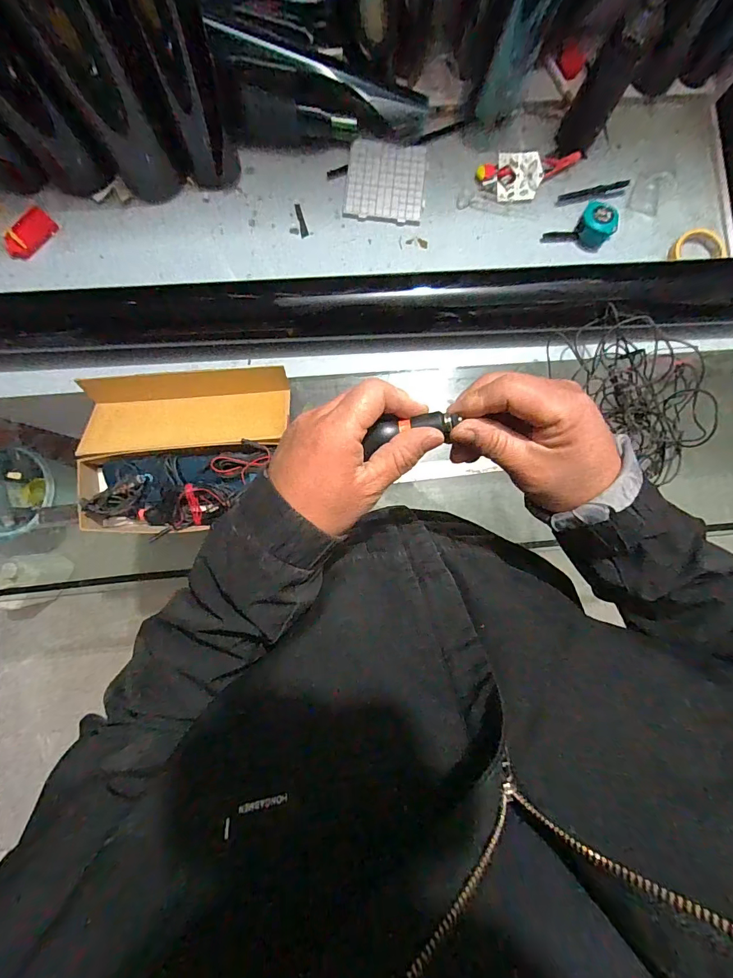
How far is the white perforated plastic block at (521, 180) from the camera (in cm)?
78.8
